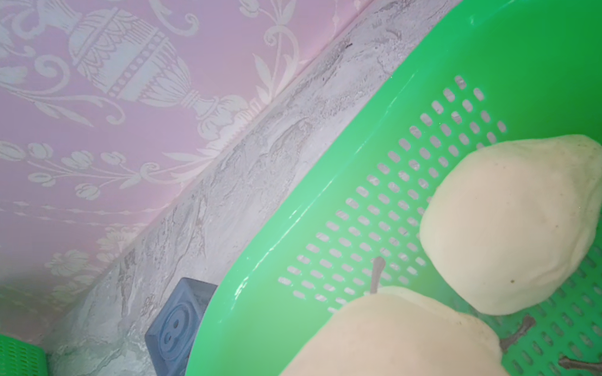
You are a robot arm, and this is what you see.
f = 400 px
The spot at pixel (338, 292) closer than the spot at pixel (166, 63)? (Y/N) Y
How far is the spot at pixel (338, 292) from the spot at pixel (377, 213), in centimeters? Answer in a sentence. The distance separating the spot at pixel (338, 292) and the spot at pixel (377, 213) is roughly 4.9 cm.
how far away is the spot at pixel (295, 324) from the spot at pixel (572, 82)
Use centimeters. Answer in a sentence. The segment joining the spot at pixel (572, 82) and the spot at pixel (295, 324) has a length of 17.4 cm.
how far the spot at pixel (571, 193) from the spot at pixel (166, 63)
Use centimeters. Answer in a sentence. The spot at pixel (166, 63) lies at a distance from the spot at pixel (571, 193) of about 38.4 cm.
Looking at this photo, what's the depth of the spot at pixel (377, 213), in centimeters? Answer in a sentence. The range from the camera to the spot at pixel (377, 213) is 19.6 cm.
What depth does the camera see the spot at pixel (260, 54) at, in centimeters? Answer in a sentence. Along the camera's viewing axis, the spot at pixel (260, 54) is 43.8 cm out.
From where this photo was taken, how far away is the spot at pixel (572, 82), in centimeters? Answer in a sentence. Judging by eye, the spot at pixel (572, 82) is 15.9 cm from the camera.
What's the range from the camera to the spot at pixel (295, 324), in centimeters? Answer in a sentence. Relative to the camera, the spot at pixel (295, 324) sits at a depth of 21.4 cm.
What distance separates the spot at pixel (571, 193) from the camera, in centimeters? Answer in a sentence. The spot at pixel (571, 193) lies at roughly 13.5 cm from the camera.
